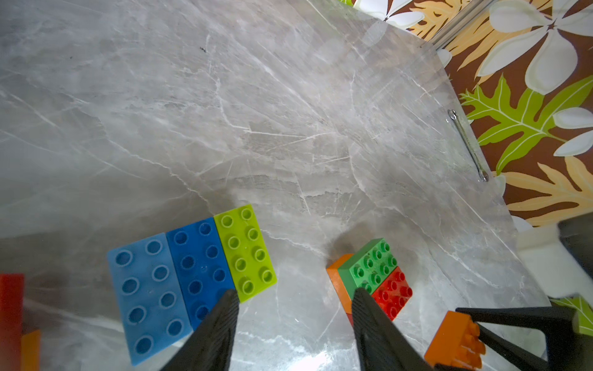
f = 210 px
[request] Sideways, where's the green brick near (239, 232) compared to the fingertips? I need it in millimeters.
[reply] left: 44mm
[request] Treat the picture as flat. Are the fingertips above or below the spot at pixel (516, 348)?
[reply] above
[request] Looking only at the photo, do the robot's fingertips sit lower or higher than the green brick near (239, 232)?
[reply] lower
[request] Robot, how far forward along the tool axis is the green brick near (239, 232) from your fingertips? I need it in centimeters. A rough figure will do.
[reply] 7cm
